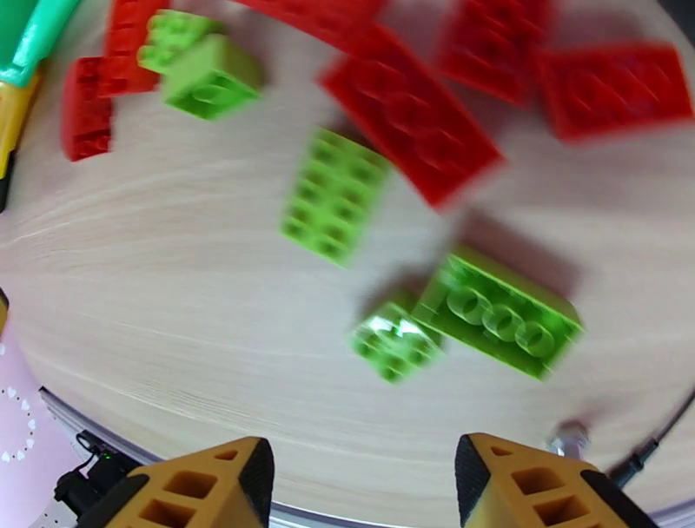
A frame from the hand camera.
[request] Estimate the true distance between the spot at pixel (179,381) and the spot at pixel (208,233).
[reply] 0.135 m
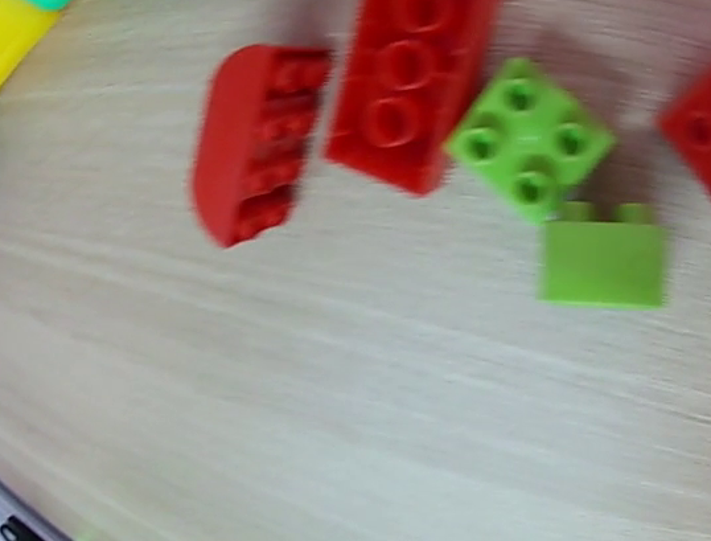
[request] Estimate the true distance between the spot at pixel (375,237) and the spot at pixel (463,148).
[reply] 0.053 m
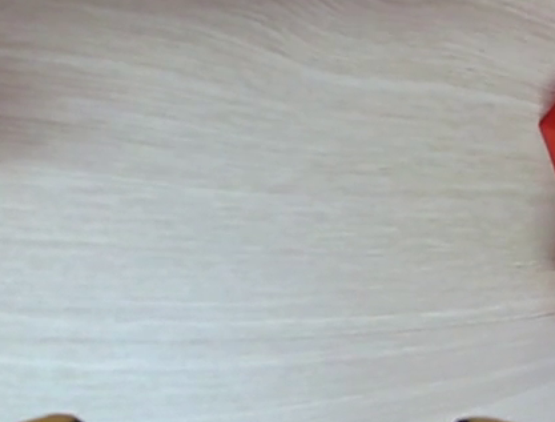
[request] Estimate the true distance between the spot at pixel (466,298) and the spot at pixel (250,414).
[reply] 0.095 m
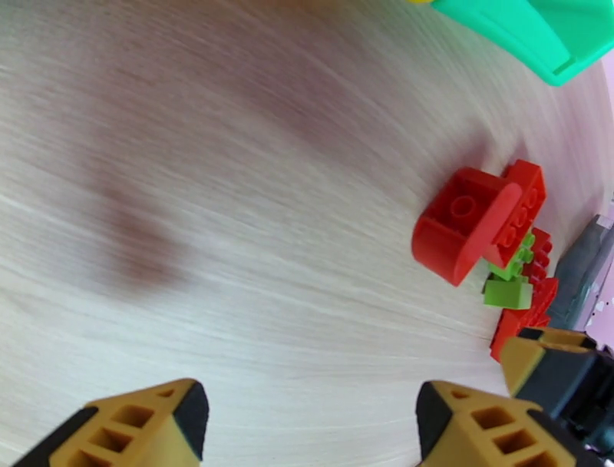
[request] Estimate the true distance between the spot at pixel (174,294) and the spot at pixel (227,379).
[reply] 0.055 m
